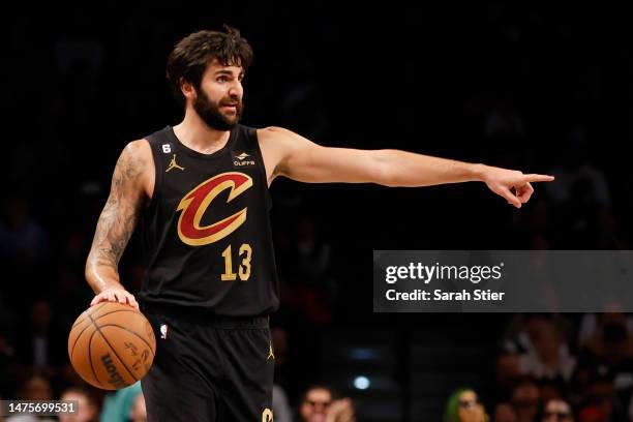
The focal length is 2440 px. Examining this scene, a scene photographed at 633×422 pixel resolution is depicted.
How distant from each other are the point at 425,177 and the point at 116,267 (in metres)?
1.29

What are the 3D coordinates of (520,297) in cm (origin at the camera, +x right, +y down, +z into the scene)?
(112, 48, 1346)

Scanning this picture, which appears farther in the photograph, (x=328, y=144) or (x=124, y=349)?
(x=328, y=144)

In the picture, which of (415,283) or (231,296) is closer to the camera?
(231,296)

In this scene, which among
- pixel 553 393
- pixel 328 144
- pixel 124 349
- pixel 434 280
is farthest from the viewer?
pixel 328 144

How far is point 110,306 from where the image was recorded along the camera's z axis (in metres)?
8.68

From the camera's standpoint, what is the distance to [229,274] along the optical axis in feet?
30.1

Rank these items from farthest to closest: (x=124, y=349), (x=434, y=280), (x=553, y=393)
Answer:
(x=553, y=393) → (x=434, y=280) → (x=124, y=349)

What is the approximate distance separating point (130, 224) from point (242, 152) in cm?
55

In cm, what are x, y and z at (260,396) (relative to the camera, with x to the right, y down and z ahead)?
(-21, 70, 923)

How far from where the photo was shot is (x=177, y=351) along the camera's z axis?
29.8ft

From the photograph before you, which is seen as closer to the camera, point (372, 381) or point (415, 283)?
point (415, 283)

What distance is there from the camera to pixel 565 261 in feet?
47.4

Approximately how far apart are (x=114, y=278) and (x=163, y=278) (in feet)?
0.61

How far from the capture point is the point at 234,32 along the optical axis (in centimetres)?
961

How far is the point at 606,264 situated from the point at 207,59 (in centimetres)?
489

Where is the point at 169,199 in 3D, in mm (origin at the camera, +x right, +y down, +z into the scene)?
(-557, -45, 9242)

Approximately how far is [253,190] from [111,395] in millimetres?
6079

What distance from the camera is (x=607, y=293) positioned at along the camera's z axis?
1364cm

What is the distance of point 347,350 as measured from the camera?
18.9 metres

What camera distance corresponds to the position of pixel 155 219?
930 centimetres

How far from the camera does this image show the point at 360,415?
1795 cm

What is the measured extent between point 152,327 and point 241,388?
407mm
